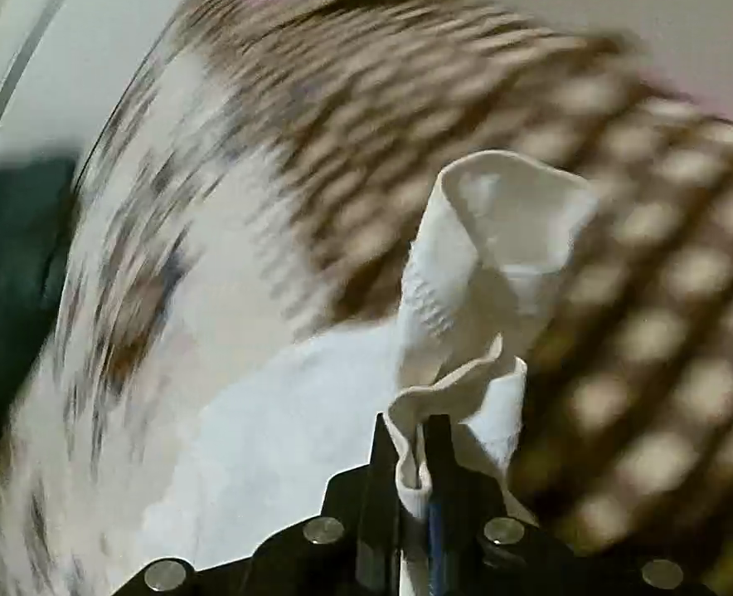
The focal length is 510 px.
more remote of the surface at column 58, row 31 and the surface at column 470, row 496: The surface at column 58, row 31
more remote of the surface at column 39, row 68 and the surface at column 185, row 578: The surface at column 39, row 68
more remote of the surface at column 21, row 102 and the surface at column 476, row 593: The surface at column 21, row 102
